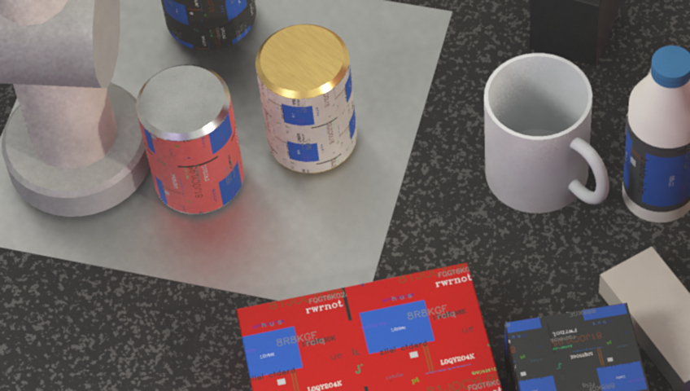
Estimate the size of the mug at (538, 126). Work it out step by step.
Real size ≈ 12.8 cm
Opposite edges: (526, 55), (552, 210)
Size in pixels = √((552 − 526)² + (210 − 55)²) = 157 px
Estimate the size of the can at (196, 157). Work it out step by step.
Real size ≈ 12.6 cm
Opposite edges: (174, 66), (209, 211)
Size in pixels = √((209 − 174)² + (211 − 66)²) = 149 px
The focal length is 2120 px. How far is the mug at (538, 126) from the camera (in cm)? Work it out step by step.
Depth = focal length × real size ÷ size in pixels = 2120 × 12.8 ÷ 157 = 172.8 cm
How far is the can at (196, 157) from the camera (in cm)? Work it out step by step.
Depth = focal length × real size ÷ size in pixels = 2120 × 12.6 ÷ 149 = 179.3 cm
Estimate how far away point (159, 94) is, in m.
1.654
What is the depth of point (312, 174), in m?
1.736
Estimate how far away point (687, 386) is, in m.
1.586
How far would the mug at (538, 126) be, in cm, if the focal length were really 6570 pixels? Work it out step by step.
Depth = focal length × real size ÷ size in pixels = 6570 × 12.8 ÷ 157 = 535.6 cm
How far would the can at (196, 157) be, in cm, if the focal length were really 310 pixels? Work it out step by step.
Depth = focal length × real size ÷ size in pixels = 310 × 12.6 ÷ 149 = 26.2 cm
